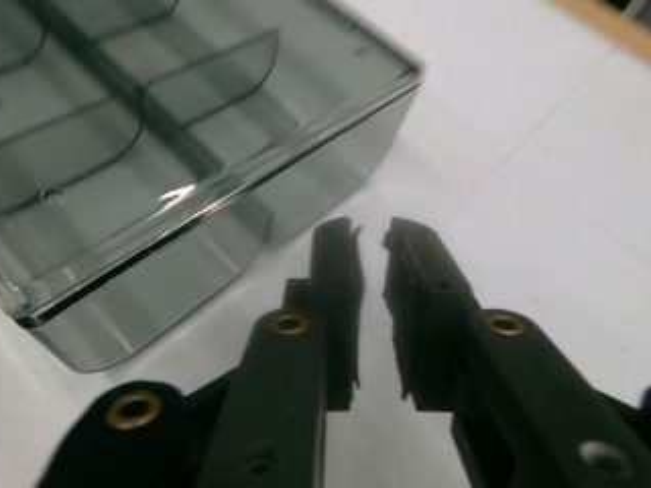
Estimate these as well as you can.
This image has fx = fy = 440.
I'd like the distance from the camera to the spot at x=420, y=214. 168 mm
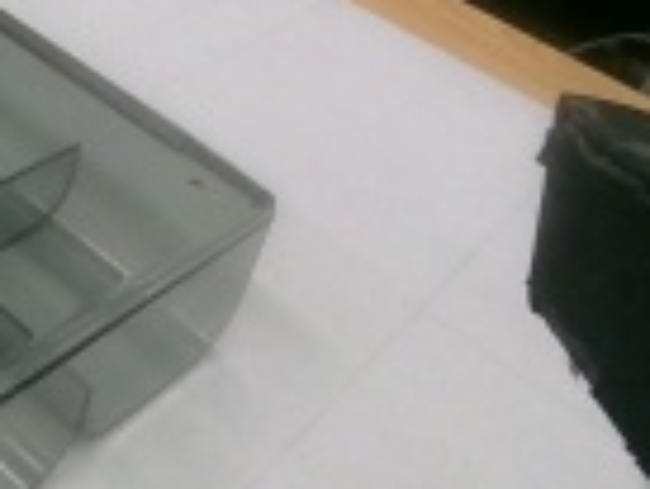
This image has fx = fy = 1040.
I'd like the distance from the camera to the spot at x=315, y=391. 275 mm
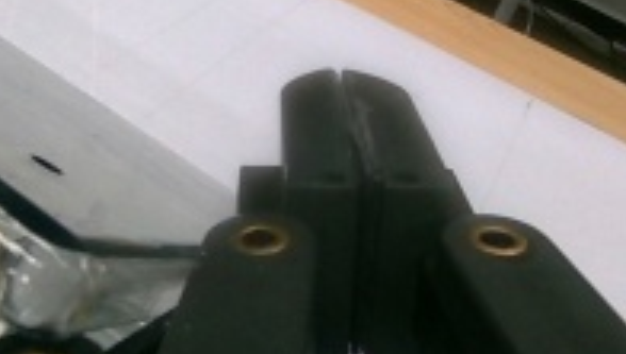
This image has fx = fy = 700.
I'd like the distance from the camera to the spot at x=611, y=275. 260 mm
